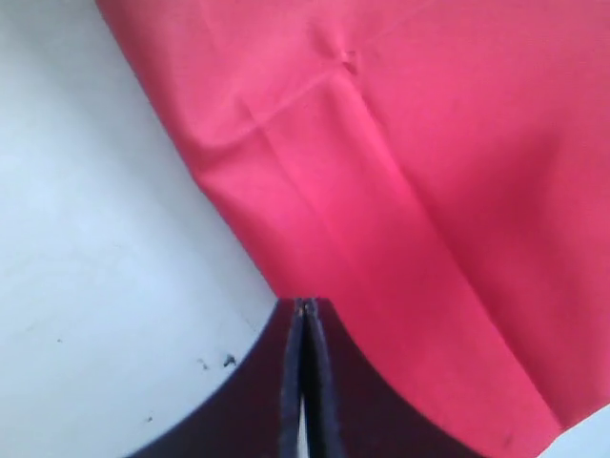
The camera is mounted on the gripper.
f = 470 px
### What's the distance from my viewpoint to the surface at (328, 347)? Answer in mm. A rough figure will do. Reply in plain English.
About 90 millimeters from the camera.

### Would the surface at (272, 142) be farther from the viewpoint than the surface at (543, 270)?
No

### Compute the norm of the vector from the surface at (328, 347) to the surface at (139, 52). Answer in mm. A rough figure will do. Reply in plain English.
The distance is about 158 millimeters.

